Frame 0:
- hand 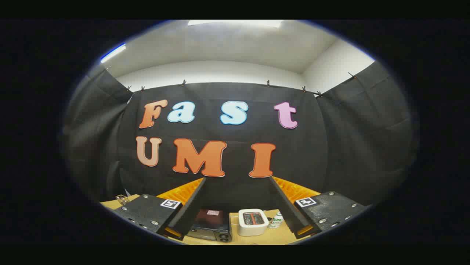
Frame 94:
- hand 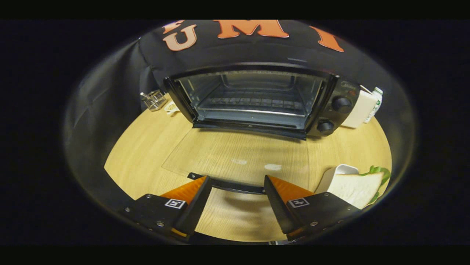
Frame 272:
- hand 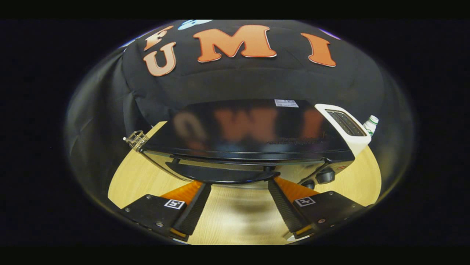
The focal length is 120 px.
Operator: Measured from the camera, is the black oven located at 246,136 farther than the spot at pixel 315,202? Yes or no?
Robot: yes
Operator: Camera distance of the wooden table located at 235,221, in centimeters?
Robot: The estimated depth of the wooden table located at 235,221 from the camera is 22cm.
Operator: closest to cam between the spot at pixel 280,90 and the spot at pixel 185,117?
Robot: In the comparison between the spot at pixel 280,90 and the spot at pixel 185,117, the closer to the camera is the spot at pixel 185,117.
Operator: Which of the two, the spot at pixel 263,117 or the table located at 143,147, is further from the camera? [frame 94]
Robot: Of the two, the spot at pixel 263,117 and the table located at 143,147, the farther is the table located at 143,147.
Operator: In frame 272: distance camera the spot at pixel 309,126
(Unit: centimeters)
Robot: In camera coordinates, the spot at pixel 309,126 has a depth of 19cm.
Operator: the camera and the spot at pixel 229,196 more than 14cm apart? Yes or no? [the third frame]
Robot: yes
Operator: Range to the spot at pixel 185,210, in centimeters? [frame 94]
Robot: Along the camera's viewing axis, the spot at pixel 185,210 is 7cm out.
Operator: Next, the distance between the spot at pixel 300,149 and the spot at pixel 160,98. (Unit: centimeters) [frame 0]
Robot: In the real scene, the spot at pixel 300,149 and the spot at pixel 160,98 are separated by 110cm, point to point.
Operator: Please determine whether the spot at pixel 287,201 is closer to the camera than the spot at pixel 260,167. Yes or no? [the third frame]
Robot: yes
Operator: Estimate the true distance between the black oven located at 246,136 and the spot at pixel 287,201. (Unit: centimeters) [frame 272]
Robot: Straight-line distance, the black oven located at 246,136 to the spot at pixel 287,201: 13cm.
